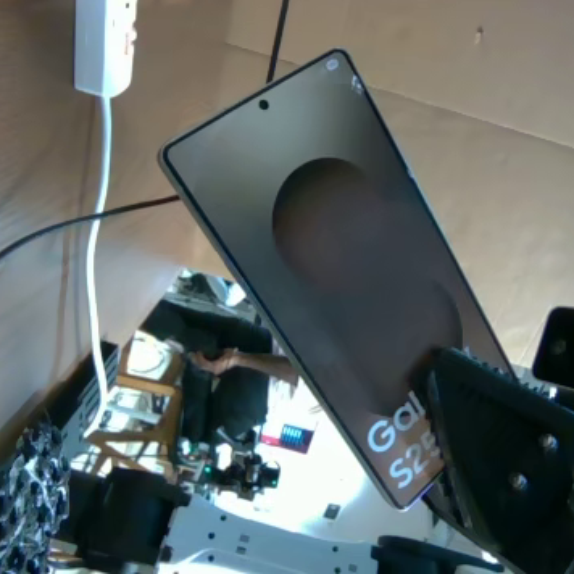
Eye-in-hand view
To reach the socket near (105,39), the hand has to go left.
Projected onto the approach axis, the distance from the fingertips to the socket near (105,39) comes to 37 cm.
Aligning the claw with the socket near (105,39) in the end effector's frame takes 17 cm left and 7 cm up.
